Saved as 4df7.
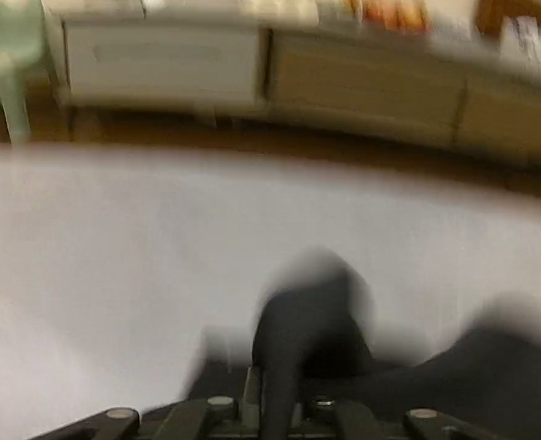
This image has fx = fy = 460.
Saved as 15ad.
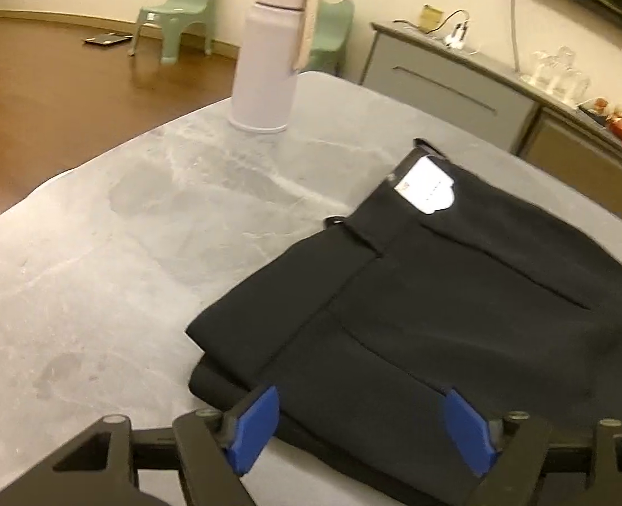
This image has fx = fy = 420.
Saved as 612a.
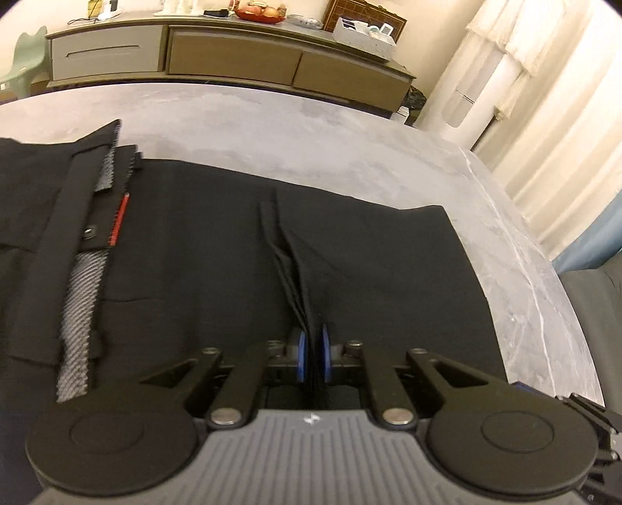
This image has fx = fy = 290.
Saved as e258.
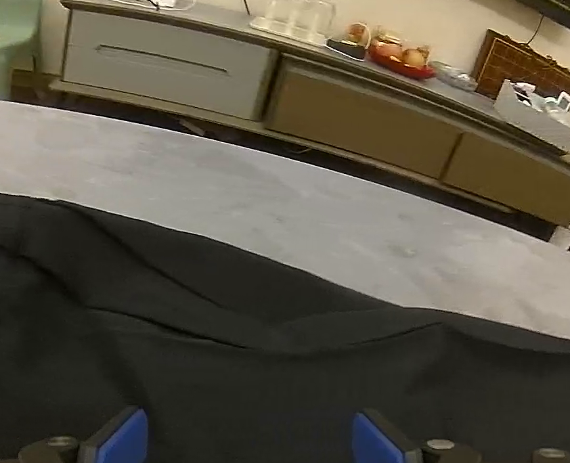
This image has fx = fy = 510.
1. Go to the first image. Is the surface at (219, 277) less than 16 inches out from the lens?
Yes.
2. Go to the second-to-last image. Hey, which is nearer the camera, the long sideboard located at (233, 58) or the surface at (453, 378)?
The surface at (453, 378).
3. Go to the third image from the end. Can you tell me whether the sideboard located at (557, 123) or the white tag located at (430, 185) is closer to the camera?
The white tag.
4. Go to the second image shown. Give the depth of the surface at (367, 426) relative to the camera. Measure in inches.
About 6.9 inches.
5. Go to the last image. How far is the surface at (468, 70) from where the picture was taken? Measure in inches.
About 66.8 inches.
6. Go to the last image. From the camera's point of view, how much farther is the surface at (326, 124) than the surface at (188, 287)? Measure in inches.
About 43.5 inches.
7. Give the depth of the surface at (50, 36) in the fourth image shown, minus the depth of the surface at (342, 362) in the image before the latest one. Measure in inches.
58.4 inches.
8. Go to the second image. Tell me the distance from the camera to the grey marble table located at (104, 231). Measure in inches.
About 10.3 inches.
